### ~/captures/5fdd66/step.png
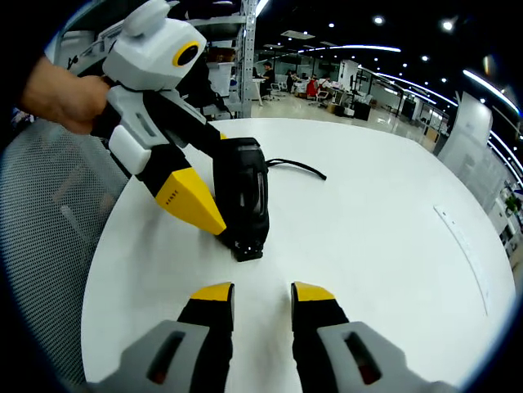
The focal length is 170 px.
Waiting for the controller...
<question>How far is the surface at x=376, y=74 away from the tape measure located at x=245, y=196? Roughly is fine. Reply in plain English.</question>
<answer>Around 6568 millimetres.</answer>
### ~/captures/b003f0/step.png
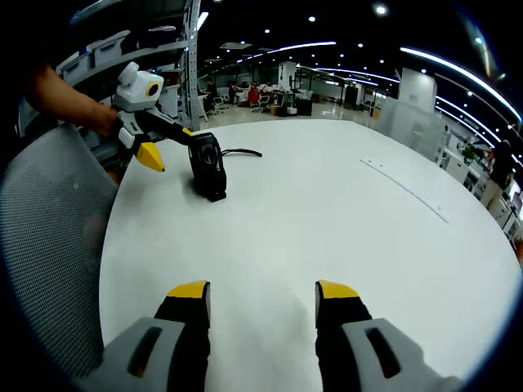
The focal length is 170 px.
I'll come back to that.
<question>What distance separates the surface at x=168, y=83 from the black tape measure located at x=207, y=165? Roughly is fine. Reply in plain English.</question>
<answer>That's roughly 1164 millimetres.</answer>
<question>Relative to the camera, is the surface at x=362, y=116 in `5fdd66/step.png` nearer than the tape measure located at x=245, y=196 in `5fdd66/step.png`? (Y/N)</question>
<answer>N</answer>
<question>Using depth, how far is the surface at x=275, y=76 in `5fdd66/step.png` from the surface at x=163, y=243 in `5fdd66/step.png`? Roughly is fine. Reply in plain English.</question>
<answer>Just about 5527 millimetres.</answer>
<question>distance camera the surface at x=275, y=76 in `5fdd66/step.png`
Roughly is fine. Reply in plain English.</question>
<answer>Looks like 4168 millimetres.</answer>
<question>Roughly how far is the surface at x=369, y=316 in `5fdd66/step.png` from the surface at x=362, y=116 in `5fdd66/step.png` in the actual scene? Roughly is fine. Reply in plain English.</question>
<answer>Somewhere around 5042 millimetres.</answer>
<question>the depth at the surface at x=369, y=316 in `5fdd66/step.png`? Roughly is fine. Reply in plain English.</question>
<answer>Maybe 109 millimetres.</answer>
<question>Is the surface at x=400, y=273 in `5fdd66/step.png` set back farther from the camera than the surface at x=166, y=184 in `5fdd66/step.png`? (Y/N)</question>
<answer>Y</answer>
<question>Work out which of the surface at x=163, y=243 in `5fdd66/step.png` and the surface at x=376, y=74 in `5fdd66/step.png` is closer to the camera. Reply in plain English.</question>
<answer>Looks like the surface at x=163, y=243 in `5fdd66/step.png`.</answer>
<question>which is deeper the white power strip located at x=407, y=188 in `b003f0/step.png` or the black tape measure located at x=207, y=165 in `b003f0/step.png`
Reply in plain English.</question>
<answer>The white power strip lies farther out.</answer>
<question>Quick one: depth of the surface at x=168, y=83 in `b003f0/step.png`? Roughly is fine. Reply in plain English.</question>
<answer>Close to 866 millimetres.</answer>
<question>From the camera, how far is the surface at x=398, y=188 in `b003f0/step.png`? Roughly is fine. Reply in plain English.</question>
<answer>Somewhere near 303 millimetres.</answer>
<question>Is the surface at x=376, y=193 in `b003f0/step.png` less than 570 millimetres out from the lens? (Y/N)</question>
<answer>Y</answer>
